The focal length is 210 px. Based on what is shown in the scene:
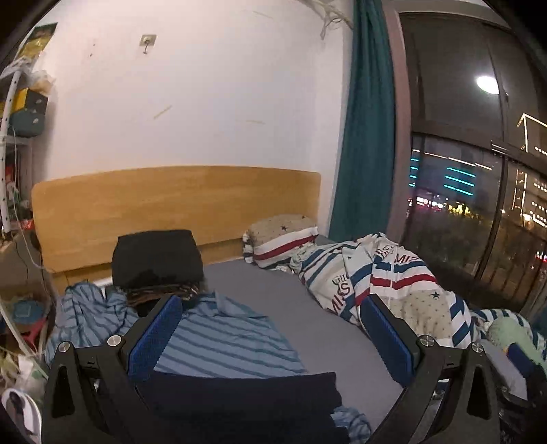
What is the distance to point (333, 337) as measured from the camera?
2.108 feet

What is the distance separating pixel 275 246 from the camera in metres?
0.972

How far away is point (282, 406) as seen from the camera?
377mm

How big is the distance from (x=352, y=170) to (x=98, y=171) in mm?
1290

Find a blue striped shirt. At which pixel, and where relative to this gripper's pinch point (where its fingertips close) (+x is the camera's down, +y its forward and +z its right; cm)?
[222,338], offset (30.5, 46.1, -15.6)

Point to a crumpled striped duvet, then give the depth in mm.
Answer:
[376, 277], 710 mm

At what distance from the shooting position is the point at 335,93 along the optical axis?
1.083m

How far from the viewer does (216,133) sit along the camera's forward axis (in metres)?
0.869

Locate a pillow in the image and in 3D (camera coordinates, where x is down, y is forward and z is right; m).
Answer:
[280,236], at (0.023, 0.987, 0.041)

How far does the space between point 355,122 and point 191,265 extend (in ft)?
3.760

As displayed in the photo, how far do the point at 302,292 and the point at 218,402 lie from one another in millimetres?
600

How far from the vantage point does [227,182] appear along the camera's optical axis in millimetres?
931

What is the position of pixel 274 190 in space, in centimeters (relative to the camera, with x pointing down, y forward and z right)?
(-21.6, 111.1, 1.2)

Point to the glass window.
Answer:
(479, 171)

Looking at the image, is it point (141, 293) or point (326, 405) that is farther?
point (141, 293)

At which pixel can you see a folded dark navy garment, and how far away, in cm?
[239, 403], 37.1 cm

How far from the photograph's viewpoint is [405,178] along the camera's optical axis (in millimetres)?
977

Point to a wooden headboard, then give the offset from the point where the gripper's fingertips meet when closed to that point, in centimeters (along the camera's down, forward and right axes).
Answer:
[171, 205], offset (-14.2, 66.8, -41.7)

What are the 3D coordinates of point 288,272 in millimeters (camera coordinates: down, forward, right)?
(204, 1026, 78)

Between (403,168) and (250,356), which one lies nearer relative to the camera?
(250,356)

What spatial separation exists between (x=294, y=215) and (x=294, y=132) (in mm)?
499

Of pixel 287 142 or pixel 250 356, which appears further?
pixel 287 142

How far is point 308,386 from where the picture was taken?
44.5 centimetres
